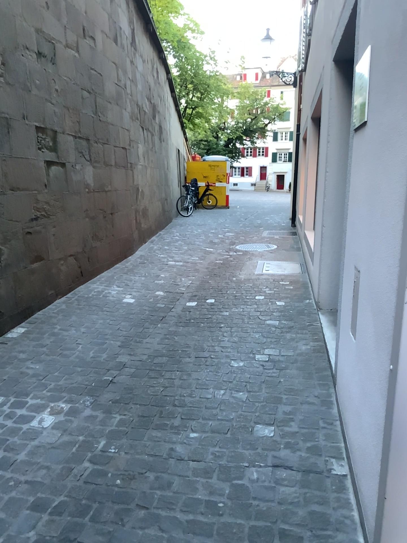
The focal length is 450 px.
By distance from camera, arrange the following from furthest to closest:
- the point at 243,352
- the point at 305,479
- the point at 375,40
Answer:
1. the point at 243,352
2. the point at 305,479
3. the point at 375,40

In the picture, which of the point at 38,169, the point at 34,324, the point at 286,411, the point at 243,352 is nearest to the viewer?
the point at 286,411

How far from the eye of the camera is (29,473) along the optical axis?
1988mm

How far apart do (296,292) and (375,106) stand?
3112mm

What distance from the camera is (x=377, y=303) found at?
1.55 meters

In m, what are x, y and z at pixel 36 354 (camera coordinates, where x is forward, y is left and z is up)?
(3.20, 1.18, -0.63)

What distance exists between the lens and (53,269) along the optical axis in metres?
4.37

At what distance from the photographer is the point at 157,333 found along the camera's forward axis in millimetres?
3617

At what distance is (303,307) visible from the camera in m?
4.12

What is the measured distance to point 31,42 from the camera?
4.07m

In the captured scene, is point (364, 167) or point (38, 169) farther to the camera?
point (38, 169)

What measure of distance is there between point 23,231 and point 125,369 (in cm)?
165

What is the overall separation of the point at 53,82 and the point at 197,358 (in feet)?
10.3

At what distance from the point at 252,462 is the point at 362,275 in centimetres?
95

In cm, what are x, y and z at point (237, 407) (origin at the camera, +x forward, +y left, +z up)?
(246, -19, -77)

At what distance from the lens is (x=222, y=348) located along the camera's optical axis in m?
3.29

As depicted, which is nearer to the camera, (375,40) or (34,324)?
(375,40)

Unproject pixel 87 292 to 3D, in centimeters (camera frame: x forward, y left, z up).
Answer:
(466, 119, -28)

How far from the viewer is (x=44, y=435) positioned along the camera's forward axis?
226cm

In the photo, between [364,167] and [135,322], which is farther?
[135,322]

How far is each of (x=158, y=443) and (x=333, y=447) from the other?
0.81 meters

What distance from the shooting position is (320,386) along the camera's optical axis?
2656 mm

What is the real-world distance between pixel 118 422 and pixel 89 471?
0.39m
